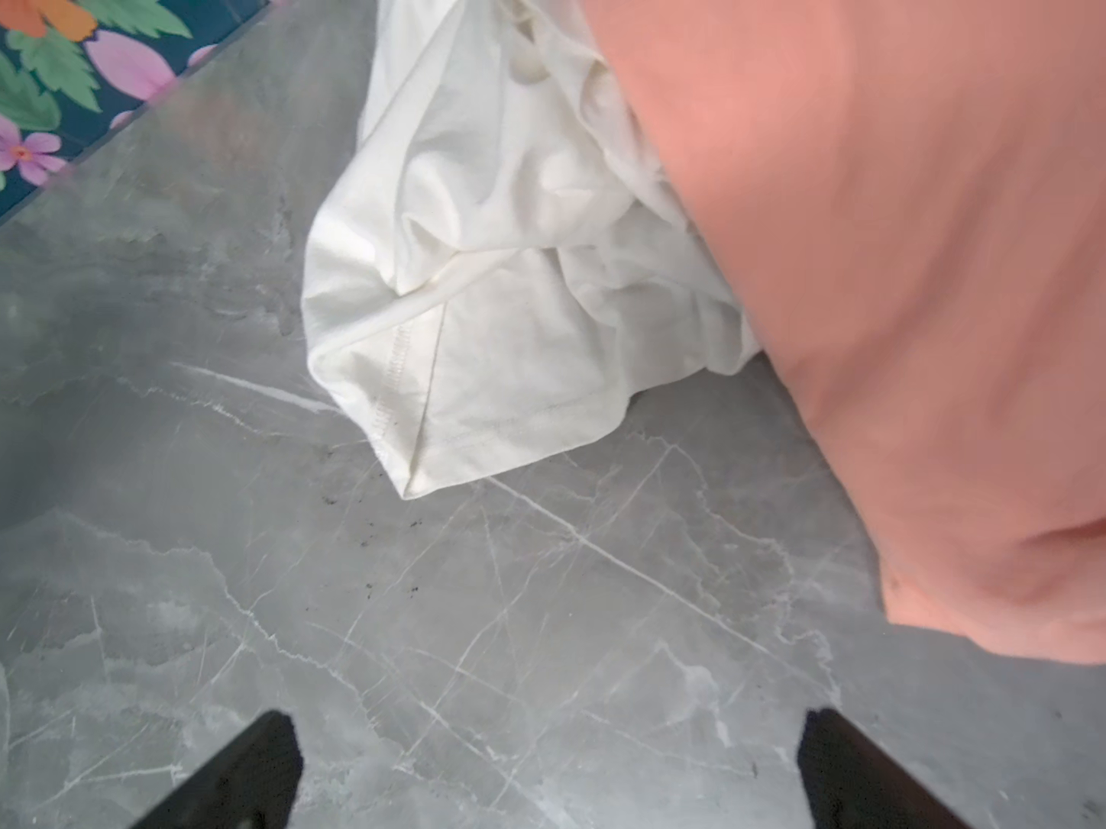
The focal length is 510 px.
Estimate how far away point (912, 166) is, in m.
0.123
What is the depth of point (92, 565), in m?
0.310
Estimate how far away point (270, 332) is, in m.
0.279
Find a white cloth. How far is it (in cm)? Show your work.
Position in the image: (515, 288)
Opposite edges: (374, 59), (581, 444)
Span in pixels = √((581 − 374)² + (444 − 59)²) = 437 px
Physical span ≈ 18.6 cm
Depth = focal length × physical span ÷ span in pixels = 510 × 18.6 ÷ 437 = 21.7 cm
